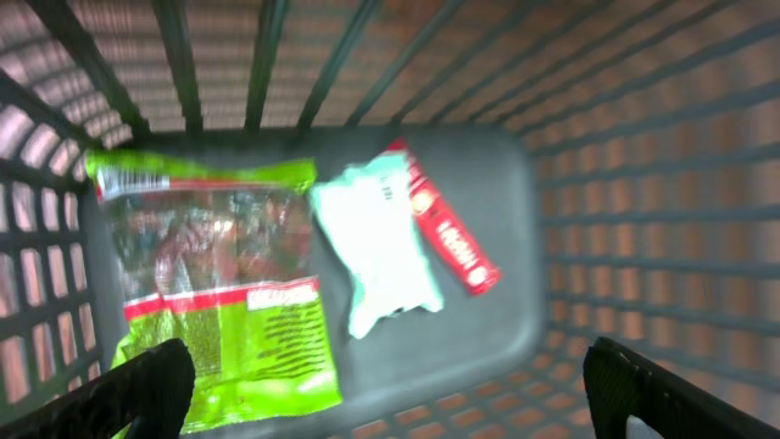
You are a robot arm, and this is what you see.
Question: To lose sight of the barcode @ [120, 182] as quickly as possible by panning, which way should the camera go, right or left? Return JSON.
Answer: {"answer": "right"}

Question: Would shoving the barcode @ [120, 182] leftward bring it closer to the middle of the picture? Return JSON.
Answer: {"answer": "no"}

Question: If the gripper's shell got scuffed by the packet @ [212, 226], which side, left or right in the camera's view, would the scuff most likely be on? Return JSON.
Answer: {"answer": "left"}

